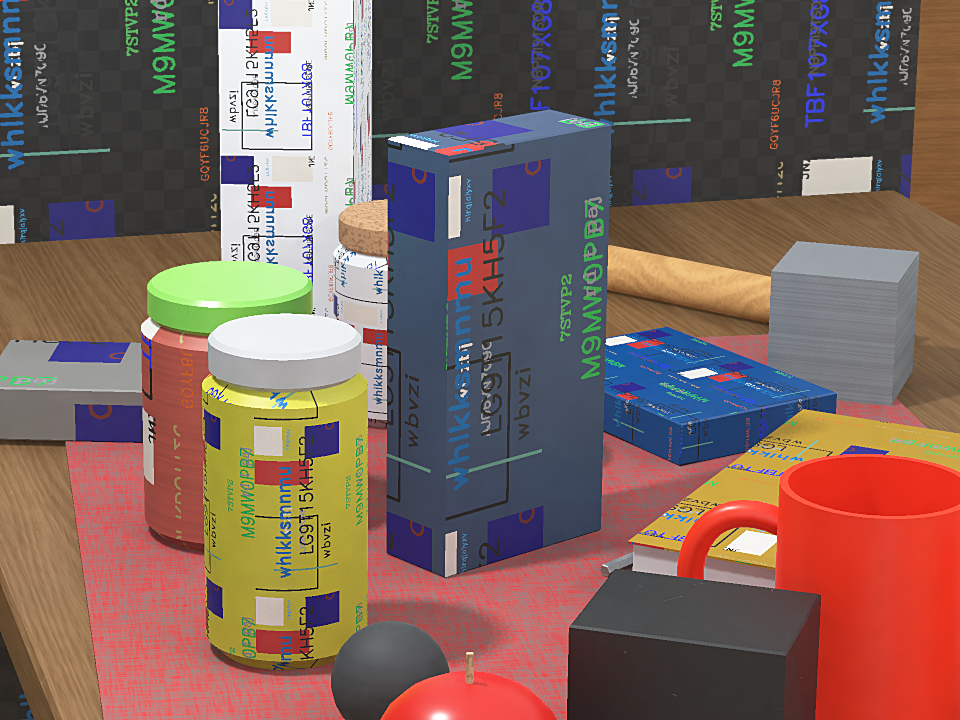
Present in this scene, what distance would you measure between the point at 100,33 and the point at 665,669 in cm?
84.3

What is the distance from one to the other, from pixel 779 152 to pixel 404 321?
0.71 metres

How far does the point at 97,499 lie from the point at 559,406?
217mm

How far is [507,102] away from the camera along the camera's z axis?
5.944ft

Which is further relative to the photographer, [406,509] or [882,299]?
[882,299]

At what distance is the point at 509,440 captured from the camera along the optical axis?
4.030 feet

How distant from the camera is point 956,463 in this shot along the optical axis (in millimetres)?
1277

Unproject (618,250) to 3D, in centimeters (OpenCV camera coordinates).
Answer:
(7.7, -6.1, 164.9)

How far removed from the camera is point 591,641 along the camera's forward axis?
995 mm

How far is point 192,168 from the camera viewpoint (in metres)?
1.77

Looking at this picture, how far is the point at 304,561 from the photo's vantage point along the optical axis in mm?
1109

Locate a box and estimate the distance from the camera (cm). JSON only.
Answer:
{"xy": [496, 338], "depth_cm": 121.0}

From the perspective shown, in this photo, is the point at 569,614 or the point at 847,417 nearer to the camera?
the point at 569,614

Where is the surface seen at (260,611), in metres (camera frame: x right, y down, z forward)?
(-0.082, 0.094, 1.114)

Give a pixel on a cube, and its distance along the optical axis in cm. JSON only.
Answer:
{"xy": [845, 319], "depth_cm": 145.0}

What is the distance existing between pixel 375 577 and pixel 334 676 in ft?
0.55

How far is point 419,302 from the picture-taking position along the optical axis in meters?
1.20

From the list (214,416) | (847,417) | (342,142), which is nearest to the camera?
(214,416)

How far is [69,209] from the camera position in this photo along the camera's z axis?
1751 millimetres
